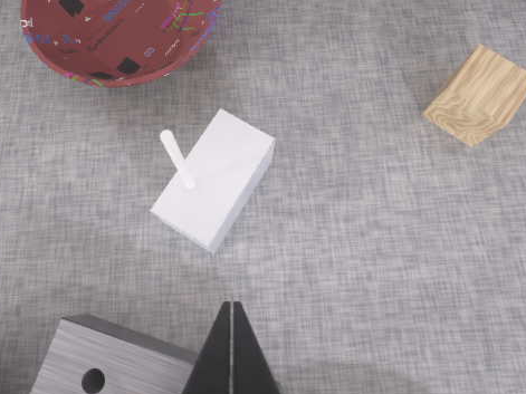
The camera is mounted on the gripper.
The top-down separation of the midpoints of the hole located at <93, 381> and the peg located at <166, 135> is 4 inches.
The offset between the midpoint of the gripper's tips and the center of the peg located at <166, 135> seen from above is 2 inches.
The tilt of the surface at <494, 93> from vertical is 90°.
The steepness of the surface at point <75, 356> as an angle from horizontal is 0°.
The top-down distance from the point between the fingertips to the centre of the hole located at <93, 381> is 3 inches.
